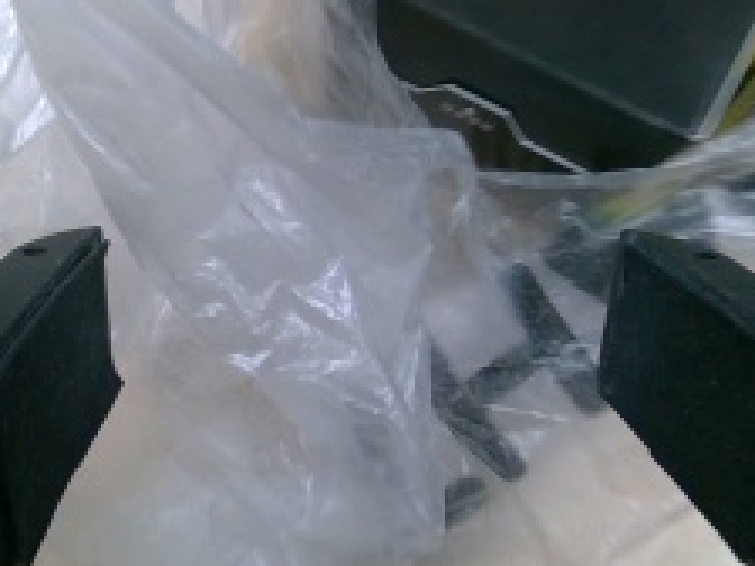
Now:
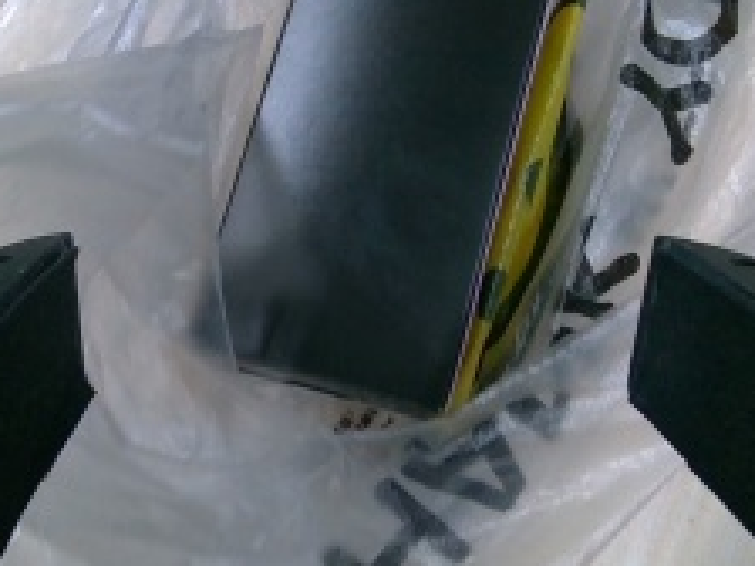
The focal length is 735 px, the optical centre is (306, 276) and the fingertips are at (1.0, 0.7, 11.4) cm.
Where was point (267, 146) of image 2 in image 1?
out of view
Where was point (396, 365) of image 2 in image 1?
[635, 57]
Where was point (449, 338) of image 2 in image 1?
[725, 39]
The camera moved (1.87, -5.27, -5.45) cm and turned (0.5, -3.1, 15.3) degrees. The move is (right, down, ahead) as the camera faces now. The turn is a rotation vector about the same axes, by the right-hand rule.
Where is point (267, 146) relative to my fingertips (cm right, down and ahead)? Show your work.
In image 1: out of view, so can't triangulate
Depth ≈ 15.7 cm
Right of the camera = (x - centre x) · depth / focal length = (267 - 306) · 15.7 / 735 = -0.8 cm
Down from the camera = (y - centre y) · depth / focal length = (146 - 276) · 15.7 / 735 = -2.8 cm
From the fingertips = (right, down, depth) - fingertips = (-0.8, -2.8, 15.7) - (1.0, 0.7, 11.4) = (-1.8, -3.5, 4.3) cm
Between the fingers? no
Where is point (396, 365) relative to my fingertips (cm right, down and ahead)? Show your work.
In image 1: (635, 57)
Lens distortion: small
Without the rotation = (635, 57) rotated by (-0.5, 3.1, -15.3) degrees = (611, -27)
Shift in y = -27 - 365 = -392 px
Pixels from centre = -27 - 276 = -303 px
Depth = (focal length · move down - pixels from centre · move ahead) / shift = (735 · (-5.27) - (-303) · (-5.45)) / (-392) = (-3873.45 - 1651.35) / (-392) = -5524.8 / (-392) = 14.1 cm
Right of the camera = (x - centre x) · depth / focal length = (396 - 306) · 14.1 / 735 = 1.7 cm
Down from the camera = (y - centre y) · depth / focal length = (365 - 276) · 14.1 / 735 = 1.7 cm
From the fingertips = (right, down, depth) - fingertips = (1.7, 1.7, 14.1) - (1.0, 0.7, 11.4) = (0.7, 1.0, 2.7) cm
Between the fingers? no
